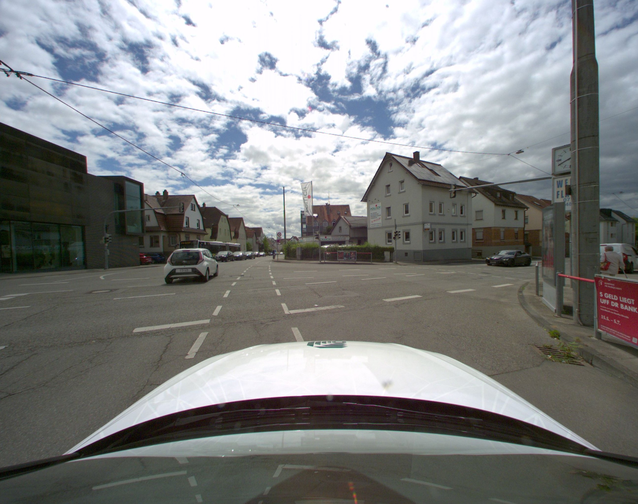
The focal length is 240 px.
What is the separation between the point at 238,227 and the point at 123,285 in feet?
196

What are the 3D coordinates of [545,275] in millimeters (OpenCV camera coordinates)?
(5954, 671, 6400)

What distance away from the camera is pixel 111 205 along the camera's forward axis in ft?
80.6

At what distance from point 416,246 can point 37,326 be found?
2629cm

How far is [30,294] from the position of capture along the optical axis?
7.31 meters

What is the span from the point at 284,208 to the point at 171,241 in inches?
709

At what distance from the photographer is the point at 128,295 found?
715 cm

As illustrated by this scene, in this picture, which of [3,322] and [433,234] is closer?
[3,322]

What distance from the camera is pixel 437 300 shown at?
7183 mm

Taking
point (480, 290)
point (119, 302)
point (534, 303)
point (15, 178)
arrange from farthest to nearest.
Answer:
1. point (15, 178)
2. point (480, 290)
3. point (534, 303)
4. point (119, 302)

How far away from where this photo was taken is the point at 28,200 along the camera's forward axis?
16871 millimetres

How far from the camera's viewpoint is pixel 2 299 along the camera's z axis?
6.69 metres

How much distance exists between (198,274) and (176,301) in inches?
131

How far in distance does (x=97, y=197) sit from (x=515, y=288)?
108 feet

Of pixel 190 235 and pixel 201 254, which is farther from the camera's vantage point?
pixel 190 235

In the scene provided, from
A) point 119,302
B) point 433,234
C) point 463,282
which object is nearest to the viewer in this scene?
point 119,302

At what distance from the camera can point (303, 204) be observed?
34550 millimetres

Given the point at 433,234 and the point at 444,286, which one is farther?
the point at 433,234

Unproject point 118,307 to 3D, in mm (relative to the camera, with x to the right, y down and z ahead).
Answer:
(-4961, 1345, 5765)

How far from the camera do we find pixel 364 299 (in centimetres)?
715

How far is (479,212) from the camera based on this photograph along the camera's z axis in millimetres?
34397

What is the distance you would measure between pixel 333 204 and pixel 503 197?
131 feet

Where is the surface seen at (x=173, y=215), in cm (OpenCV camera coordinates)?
(-2298, -524, 3663)
